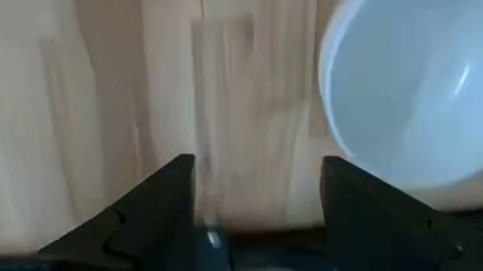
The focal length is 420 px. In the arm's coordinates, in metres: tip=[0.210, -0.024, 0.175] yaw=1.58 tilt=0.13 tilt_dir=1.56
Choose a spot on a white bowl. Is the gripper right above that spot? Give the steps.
White bowl: pixel (445, 61)
Where the gripper would land: (205, 35)
Offset right in the picture ≈ 0.177 m
Offset up in the picture ≈ -0.022 m
Picture right, in the arm's axes = (cos(yaw), sin(yaw)) = (cos(1.58), sin(1.58)) = (-0.009, 1.000)
Picture up, in the arm's axes = (-sin(yaw), cos(yaw)) = (-1.000, -0.009)
Move = offset right × picture right + offset up × picture up = 0.177 × (-0.009, 1.000) + (-0.022) × (-1.000, -0.009) = (0.020, 0.177) m
Target = tip + move = (0.210, -0.024) + (0.020, 0.177) = (0.230, 0.153) m
Distance to move = √(0.020² + 0.177²) = 0.178 m
Lined up (within 0.02 m)? 0.178 ≥ 0.02, so no
